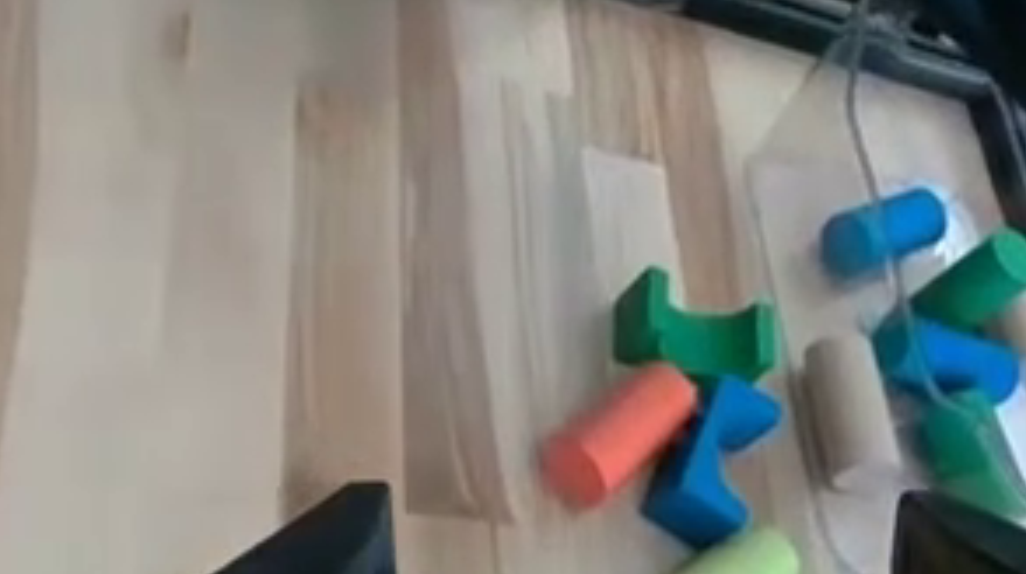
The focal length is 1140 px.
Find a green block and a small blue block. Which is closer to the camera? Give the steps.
Green block: at (712, 344), depth: about 47.2 cm
Small blue block: at (695, 505), depth: about 42.1 cm
Comparison: 42.1 < 47.2
Closer to the camera: small blue block
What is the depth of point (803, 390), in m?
0.509
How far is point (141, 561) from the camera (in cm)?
34.8
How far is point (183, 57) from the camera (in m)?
0.447
